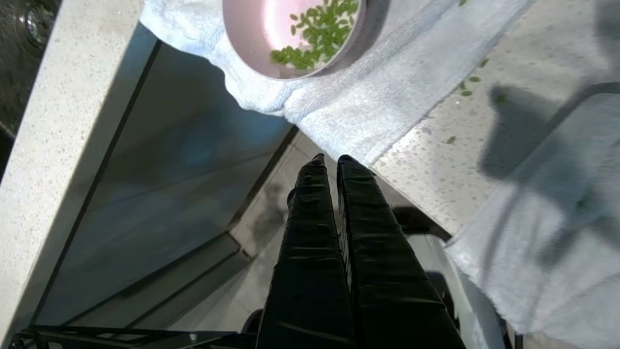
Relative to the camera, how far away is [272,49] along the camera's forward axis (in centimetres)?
37.5

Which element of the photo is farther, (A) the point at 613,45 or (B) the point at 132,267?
(B) the point at 132,267

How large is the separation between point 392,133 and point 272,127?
65.4cm

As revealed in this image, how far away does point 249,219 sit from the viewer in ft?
4.094

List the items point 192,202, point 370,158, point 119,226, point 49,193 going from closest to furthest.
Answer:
point 370,158, point 49,193, point 119,226, point 192,202

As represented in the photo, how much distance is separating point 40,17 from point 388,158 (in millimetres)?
732

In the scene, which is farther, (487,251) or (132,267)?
(132,267)

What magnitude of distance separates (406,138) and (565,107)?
0.384 ft

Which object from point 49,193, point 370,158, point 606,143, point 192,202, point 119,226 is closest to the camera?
point 606,143

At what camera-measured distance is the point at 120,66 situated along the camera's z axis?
446 millimetres

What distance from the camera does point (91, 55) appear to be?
0.453 metres

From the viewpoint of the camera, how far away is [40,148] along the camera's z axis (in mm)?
508

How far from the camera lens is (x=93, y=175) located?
53.1cm

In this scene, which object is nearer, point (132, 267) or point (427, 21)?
point (427, 21)

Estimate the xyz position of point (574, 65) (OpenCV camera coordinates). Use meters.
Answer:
(0.188, -0.078, 0.300)

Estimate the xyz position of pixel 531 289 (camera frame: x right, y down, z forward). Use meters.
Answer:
(0.175, 0.092, 0.328)

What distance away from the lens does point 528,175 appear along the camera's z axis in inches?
12.48

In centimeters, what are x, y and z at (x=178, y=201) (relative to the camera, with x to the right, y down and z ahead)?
(-26.2, 5.4, 81.2)

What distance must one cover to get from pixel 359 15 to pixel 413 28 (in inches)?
1.82

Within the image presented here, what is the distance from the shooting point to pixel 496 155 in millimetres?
330

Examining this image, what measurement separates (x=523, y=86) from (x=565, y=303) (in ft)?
0.562

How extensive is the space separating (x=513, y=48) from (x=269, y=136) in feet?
2.419

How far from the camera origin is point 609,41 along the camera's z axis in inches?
11.44
